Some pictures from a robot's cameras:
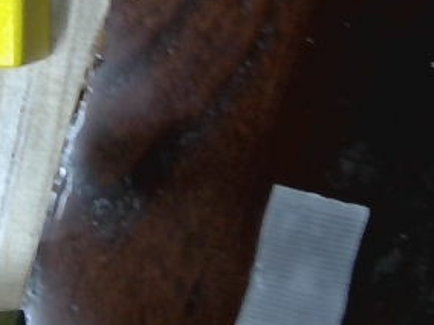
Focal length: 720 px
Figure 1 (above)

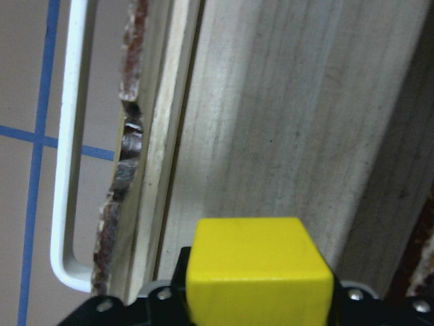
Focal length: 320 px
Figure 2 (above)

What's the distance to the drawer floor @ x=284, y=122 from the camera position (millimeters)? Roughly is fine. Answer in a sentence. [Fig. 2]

The drawer floor @ x=284, y=122 appears at a camera distance of 197 mm.

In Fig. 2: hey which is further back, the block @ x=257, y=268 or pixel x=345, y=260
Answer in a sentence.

Of the pair the block @ x=257, y=268 and pixel x=345, y=260, the one farther out is pixel x=345, y=260.

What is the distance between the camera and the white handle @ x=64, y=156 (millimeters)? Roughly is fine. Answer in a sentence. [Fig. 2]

Looking through the camera, the white handle @ x=64, y=156 is about 163 mm away.

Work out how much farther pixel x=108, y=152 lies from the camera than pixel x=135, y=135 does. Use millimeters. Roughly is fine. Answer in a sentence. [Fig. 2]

The distance from the camera to pixel x=108, y=152 exceeds that to pixel x=135, y=135 by 175 mm.

